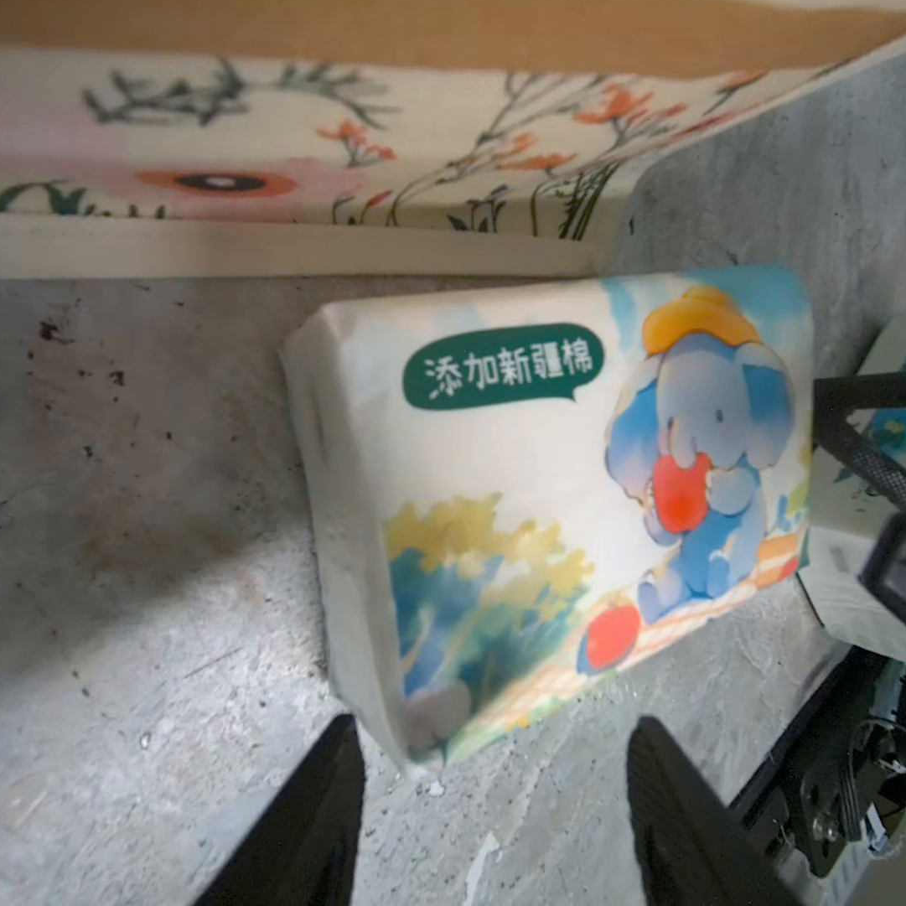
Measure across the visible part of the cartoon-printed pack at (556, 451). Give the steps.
Physical span ≈ 8.4 cm
Opposite edges: (542, 285), (578, 692)
Span in pixels = √((578 − 542)² + (692 − 285)²) = 409 px
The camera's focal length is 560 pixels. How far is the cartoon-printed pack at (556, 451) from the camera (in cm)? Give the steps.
Depth = focal length × physical span ÷ span in pixels = 560 × 8.4 ÷ 409 = 11.5 cm
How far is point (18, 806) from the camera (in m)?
0.118
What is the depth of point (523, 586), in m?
0.116
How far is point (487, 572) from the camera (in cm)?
11.2
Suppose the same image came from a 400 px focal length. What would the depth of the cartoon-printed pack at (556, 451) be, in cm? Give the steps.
Depth = focal length × physical span ÷ span in pixels = 400 × 8.4 ÷ 409 = 8.2 cm
